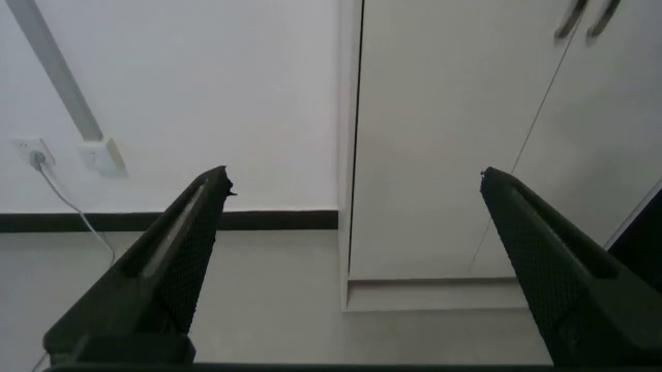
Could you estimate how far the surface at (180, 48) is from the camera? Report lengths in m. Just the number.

0.563

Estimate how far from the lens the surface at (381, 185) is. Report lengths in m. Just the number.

0.453

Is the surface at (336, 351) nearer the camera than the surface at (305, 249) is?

Yes.

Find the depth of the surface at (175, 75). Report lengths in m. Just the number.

0.592

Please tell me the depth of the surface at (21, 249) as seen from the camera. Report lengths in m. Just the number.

0.773

